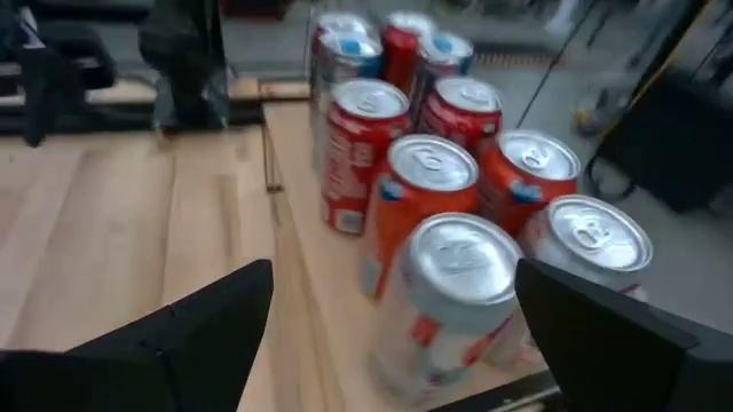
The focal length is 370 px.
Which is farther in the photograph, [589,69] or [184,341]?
[589,69]

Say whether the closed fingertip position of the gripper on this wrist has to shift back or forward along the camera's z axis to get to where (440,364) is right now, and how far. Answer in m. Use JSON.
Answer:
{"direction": "forward", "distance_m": 0.078}

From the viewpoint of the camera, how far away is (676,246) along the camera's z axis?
179.6 cm

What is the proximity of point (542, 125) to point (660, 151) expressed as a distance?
0.723 meters

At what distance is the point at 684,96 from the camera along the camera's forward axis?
5.852 ft

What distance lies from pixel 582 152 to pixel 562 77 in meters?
1.152

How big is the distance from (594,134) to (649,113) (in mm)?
594

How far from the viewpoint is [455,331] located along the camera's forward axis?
0.168 meters

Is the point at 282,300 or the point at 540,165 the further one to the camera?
the point at 282,300

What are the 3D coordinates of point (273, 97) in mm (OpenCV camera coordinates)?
(-179, -216, 731)

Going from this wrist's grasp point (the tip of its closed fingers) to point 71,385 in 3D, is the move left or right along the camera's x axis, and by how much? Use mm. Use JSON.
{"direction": "left", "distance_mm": 44}

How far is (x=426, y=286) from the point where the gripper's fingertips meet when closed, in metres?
0.063

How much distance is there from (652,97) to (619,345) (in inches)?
93.37

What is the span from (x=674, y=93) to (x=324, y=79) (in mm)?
2196

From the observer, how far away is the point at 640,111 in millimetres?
1933

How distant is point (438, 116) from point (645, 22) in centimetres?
457.5

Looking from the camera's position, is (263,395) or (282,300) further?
(282,300)

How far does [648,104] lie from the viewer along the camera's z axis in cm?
189.8

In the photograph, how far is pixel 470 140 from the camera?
0.928 feet

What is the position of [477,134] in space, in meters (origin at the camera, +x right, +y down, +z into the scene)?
(0.086, -0.056, 0.283)

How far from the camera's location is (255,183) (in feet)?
1.902

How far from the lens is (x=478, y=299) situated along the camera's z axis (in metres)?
0.162

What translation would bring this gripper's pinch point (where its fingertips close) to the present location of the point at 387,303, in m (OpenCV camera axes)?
(0.002, 0.034, 0.096)

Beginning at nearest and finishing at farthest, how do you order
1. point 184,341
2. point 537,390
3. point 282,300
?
1. point 184,341
2. point 537,390
3. point 282,300

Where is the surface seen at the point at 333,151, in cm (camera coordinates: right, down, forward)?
(-2.3, -4.2, 27.8)

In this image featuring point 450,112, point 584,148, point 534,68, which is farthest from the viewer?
point 534,68

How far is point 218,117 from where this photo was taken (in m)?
0.650
